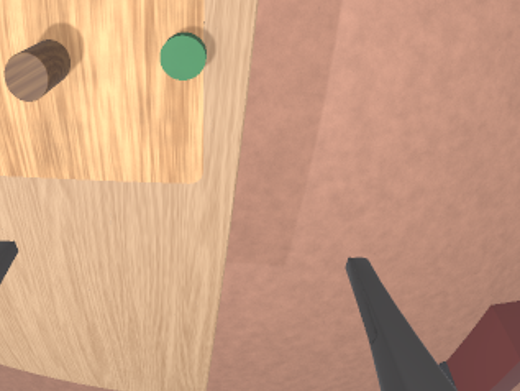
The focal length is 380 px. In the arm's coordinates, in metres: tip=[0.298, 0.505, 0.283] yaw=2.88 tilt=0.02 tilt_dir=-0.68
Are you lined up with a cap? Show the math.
Cap: at (182, 56)
Going straight down, the gripper lands at: (210, 51)
Gap right in the image: about -0.025 m
Gap up in the image: about -0.002 m
Image right, in the arm's axes = (cos(yaw), sin(yaw)) = (cos(2.88), sin(2.88)) = (-0.966, 0.259)
Image up, in the arm's axes = (-sin(yaw), cos(yaw)) = (-0.259, -0.966)
Move = gap right * image right + gap up * image up = -0.025 * (-0.966, 0.259) + (-0.002) * (-0.259, -0.966) = (0.025, -0.005) m
Goal = tip + move = (0.298, 0.505) + (0.025, -0.005) = (0.323, 0.500) m
Length of the move = sqrt(0.025^2 + (-0.005)^2) = 0.025 m
Lined up (within 0.02 m)? 0.025 >= 0.02, so no
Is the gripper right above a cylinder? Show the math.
Cylinder: at (36, 69)
Going straight down, the gripper lands at: (210, 51)
Gap right in the image: about -0.156 m
Gap up in the image: about -0.004 m
Image right, in the arm's axes = (cos(yaw), sin(yaw)) = (cos(2.88), sin(2.88)) = (-0.966, 0.259)
Image up, in the arm's axes = (-sin(yaw), cos(yaw)) = (-0.259, -0.966)
Move = gap right * image right + gap up * image up = -0.156 * (-0.966, 0.259) + (-0.004) * (-0.259, -0.966) = (0.152, -0.037) m
Goal = tip + move = (0.298, 0.505) + (0.152, -0.037) = (0.450, 0.468) m
Length of the move = sqrt(0.152^2 + (-0.037)^2) = 0.156 m
Lined up (within 0.02 m)? 0.156 >= 0.02, so no
